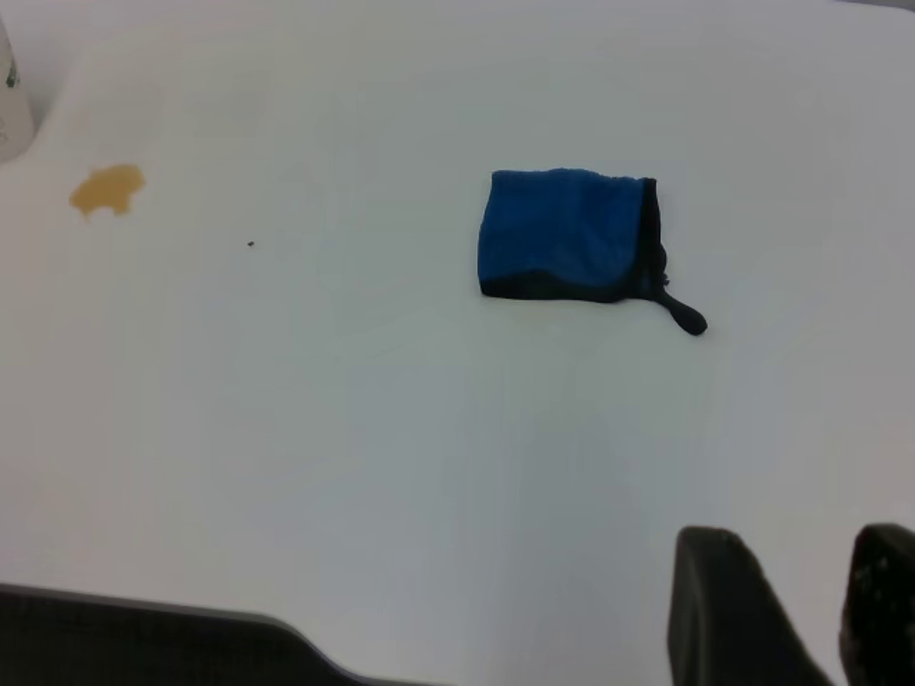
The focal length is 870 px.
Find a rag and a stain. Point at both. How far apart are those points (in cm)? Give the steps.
Rag: pixel (575, 239), depth ≈ 58.6 cm
Stain: pixel (107, 190), depth ≈ 62.0 cm
Difference across the image ≈ 32.8 cm
Depth difference = 62.0 − 58.6 = 3.4 cm
Straight-line distance = √(difference across the image² + depth difference²) = √(32.8² + 3.4²) = 33.0 cm
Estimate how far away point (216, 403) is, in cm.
53.1
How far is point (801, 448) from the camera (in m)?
0.522
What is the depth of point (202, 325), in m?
0.561
